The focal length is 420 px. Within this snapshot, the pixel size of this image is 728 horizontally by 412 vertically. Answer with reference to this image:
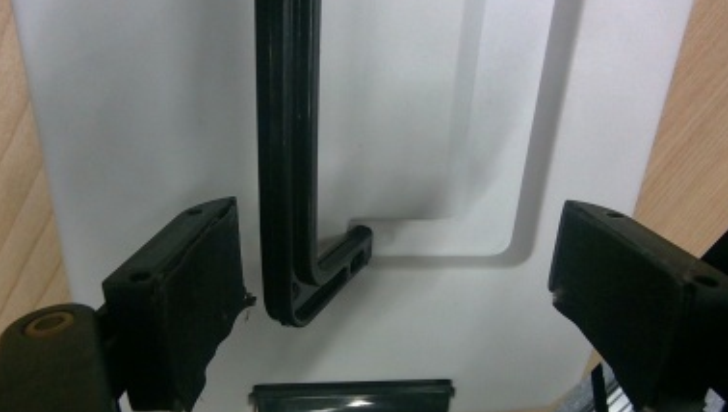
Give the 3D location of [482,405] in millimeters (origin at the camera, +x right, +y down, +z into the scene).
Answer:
(45, 75, 157)

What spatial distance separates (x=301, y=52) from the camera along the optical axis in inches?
2.93

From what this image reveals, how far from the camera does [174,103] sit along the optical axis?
114 mm

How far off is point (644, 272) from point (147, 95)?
122 mm

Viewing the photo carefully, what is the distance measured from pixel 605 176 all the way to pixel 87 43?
0.154 metres

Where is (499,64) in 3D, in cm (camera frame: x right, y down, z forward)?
(3.9, -4.1, 12.2)

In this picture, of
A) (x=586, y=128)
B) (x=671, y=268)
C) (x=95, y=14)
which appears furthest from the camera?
(x=586, y=128)

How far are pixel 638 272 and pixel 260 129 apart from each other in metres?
0.073

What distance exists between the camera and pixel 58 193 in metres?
0.118

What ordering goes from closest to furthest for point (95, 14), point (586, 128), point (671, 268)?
1. point (671, 268)
2. point (95, 14)
3. point (586, 128)

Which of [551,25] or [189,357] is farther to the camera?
[551,25]

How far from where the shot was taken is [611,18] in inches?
4.65

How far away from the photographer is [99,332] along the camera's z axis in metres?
0.063

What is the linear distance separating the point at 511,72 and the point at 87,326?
0.120 m

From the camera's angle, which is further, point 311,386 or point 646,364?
point 311,386

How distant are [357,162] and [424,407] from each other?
0.303 ft

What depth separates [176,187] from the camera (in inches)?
4.46

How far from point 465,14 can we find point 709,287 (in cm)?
8.8

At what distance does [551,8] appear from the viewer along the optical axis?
0.119m

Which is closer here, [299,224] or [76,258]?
[299,224]

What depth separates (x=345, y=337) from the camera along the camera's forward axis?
143 millimetres

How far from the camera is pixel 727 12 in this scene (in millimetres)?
143

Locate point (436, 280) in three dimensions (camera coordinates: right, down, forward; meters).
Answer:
(0.024, 0.025, 0.140)
